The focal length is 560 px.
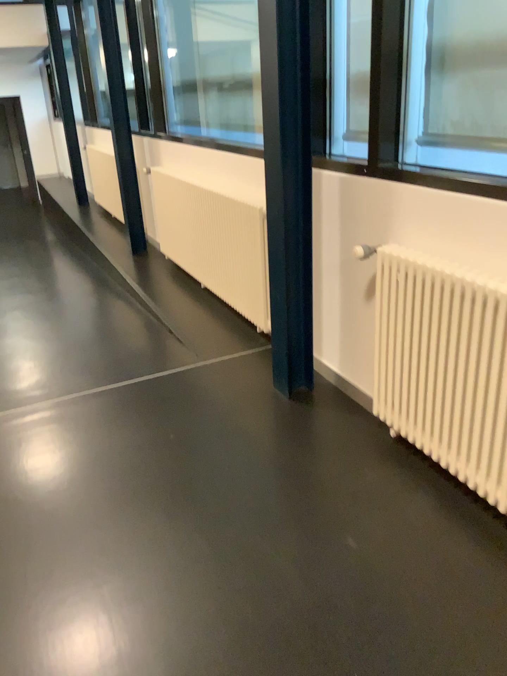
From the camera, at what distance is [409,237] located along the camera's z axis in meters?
2.14

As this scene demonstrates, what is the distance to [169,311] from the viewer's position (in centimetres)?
409

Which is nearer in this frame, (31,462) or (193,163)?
(31,462)

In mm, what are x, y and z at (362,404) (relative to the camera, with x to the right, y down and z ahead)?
(532, 357, 2736)

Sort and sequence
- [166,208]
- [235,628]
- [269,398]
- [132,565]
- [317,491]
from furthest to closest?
[166,208] → [269,398] → [317,491] → [132,565] → [235,628]

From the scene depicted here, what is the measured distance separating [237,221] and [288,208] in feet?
3.00

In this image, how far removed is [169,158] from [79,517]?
3279 millimetres

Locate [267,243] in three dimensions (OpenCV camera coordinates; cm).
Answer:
(7, -43, 277)

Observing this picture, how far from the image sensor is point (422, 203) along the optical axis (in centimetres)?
203

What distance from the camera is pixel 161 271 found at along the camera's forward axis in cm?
493

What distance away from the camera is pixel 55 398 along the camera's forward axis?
3.02 metres

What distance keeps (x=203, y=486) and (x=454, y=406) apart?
101 cm

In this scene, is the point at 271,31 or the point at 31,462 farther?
the point at 31,462

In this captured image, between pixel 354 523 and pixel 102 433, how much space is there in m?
1.26

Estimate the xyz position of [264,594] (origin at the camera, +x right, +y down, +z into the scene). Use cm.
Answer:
(4, 81, 174)

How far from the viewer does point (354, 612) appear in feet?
5.43

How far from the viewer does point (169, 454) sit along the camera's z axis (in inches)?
96.9

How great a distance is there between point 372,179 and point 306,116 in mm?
400

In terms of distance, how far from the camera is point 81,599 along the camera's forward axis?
69.2 inches

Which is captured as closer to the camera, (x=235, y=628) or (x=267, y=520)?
(x=235, y=628)

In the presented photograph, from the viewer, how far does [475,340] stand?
1.79 m

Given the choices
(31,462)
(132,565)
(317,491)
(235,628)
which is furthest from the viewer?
(31,462)

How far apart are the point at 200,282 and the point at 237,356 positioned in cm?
118
